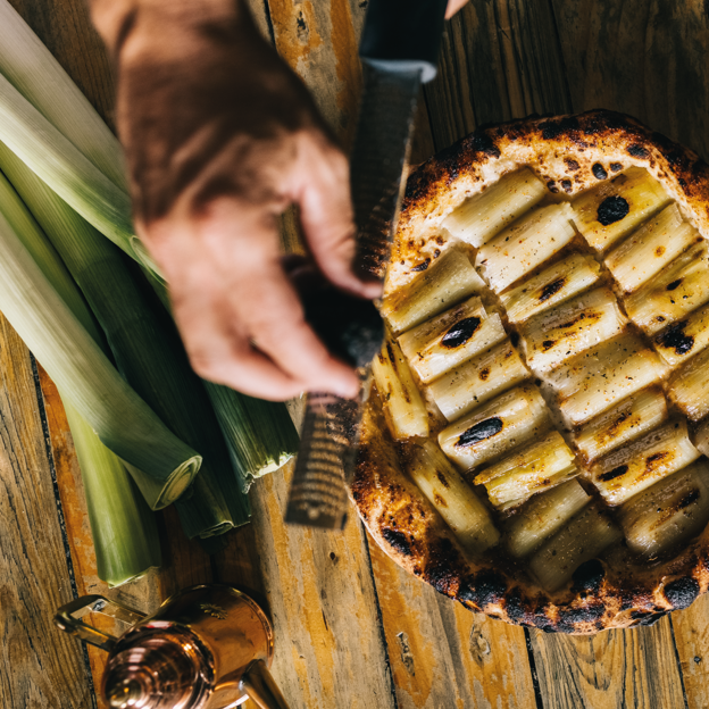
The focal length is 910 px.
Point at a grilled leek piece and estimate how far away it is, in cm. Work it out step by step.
Pixel: (603, 377)
Opposite edges: (559, 399), (653, 352)
Size in pixels = sqrt((653 - 559)^2 + (399 - 352)^2) = 105 px
Real size: about 6.5 cm
Distance = focal length * real size / size in pixels = 910 * 6.5 / 105 = 56.3 cm
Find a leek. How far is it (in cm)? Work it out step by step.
Pixel: (113, 508)
Opposite edges: (65, 397), (138, 574)
Size in pixels = sqrt((138 - 65)^2 + (574 - 397)^2) = 191 px
Real size: about 12.7 cm
Distance = focal length * real size / size in pixels = 910 * 12.7 / 191 = 60.5 cm
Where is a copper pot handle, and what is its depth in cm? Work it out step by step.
Pixel: (89, 631)
Opposite edges: (55, 619), (146, 617)
Size in pixels = sqrt((146 - 55)^2 + (619 - 617)^2) = 91 px
Real size: about 5.6 cm
Distance = focal length * real size / size in pixels = 910 * 5.6 / 91 = 56.0 cm
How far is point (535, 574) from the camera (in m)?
0.557
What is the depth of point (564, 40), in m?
0.616
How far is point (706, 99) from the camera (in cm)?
60.4
